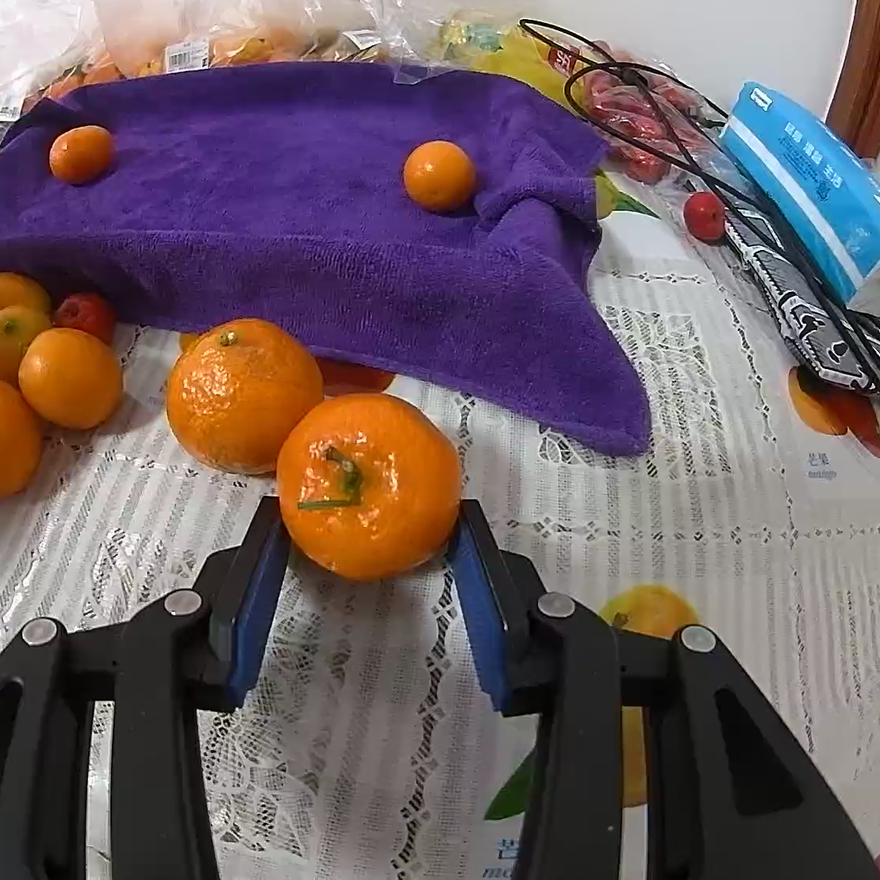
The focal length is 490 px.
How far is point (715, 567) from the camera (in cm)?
11.4
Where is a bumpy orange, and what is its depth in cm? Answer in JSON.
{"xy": [242, 391], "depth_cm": 11.5}
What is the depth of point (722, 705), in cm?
5.0
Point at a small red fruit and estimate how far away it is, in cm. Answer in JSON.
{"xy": [704, 214], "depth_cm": 20.7}
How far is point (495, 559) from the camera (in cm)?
9.2
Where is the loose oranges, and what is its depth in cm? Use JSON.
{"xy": [71, 375], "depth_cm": 13.1}
